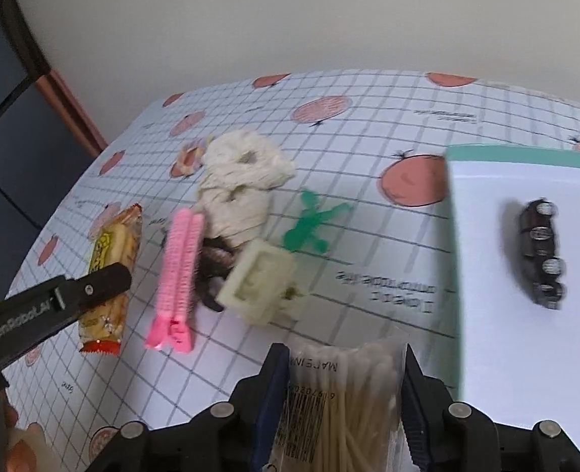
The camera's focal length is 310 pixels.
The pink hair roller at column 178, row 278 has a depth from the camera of 214 mm.
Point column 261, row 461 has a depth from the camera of 66 mm.
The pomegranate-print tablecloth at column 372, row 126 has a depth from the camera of 307 mm.
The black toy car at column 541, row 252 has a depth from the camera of 133 mm.
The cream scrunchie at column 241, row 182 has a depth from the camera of 254 mm.
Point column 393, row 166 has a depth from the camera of 260 mm.
